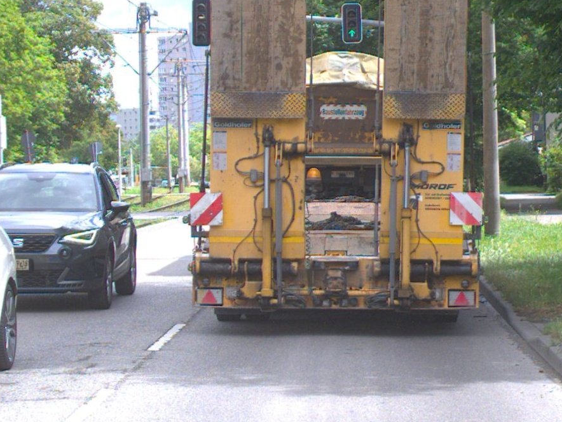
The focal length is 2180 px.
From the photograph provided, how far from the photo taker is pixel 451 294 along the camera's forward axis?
18734mm

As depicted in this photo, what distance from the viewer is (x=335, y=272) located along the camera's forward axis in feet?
61.8

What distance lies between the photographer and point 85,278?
22520 millimetres

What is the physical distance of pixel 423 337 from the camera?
19.9m

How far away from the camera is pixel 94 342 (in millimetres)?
19132

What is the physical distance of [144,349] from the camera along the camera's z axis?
18402 millimetres

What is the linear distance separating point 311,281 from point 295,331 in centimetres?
149

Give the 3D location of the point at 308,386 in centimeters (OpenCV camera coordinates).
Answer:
(19, 122, 1533)

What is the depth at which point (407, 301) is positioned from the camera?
18.6 metres

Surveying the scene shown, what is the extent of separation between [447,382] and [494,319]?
6.40 metres

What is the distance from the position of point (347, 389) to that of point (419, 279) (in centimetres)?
361

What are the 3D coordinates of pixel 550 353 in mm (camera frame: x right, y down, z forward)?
(2233, 1172, 17992)

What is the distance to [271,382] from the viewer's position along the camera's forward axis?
1558cm

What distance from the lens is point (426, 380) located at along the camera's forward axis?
15.8m

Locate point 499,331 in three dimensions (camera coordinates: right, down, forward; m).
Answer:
(2.05, 1.12, 20.37)

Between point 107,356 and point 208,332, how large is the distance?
238 cm

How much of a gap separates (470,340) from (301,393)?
4771 millimetres
